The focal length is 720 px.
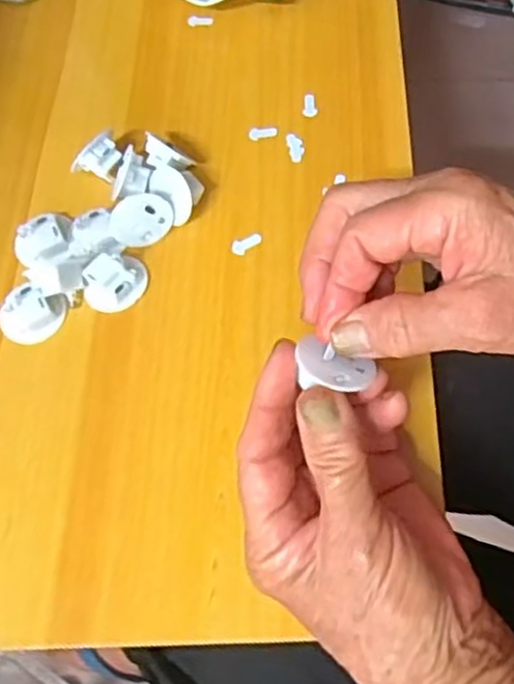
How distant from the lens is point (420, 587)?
0.921ft

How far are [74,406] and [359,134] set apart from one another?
0.216 meters

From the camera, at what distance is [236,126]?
1.401 feet

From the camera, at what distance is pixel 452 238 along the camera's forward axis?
0.255 m

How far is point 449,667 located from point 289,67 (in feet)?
1.089

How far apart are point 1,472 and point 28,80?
238mm

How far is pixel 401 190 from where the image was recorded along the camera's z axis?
281 mm

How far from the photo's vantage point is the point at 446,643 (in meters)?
0.282

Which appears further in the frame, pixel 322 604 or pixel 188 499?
pixel 188 499

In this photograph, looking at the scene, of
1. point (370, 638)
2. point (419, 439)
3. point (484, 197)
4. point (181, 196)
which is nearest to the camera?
point (484, 197)

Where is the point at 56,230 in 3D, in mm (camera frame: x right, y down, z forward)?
(-107, -62, 403)

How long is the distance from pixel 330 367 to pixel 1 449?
18.4 centimetres

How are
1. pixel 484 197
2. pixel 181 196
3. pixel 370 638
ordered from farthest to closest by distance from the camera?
pixel 181 196
pixel 370 638
pixel 484 197

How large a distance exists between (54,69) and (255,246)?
7.34 inches

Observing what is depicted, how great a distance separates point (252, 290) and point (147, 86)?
156 millimetres

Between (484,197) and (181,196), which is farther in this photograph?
(181,196)

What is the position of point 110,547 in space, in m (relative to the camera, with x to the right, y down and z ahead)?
(-0.063, 0.087, 0.361)

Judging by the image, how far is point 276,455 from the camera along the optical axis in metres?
0.305

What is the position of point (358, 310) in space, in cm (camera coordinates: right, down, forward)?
(4.0, -1.3, 28.2)

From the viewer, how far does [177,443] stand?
14.68 inches

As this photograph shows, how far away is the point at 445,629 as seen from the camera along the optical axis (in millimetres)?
283

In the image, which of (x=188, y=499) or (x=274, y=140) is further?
(x=274, y=140)

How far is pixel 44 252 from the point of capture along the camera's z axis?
0.402m
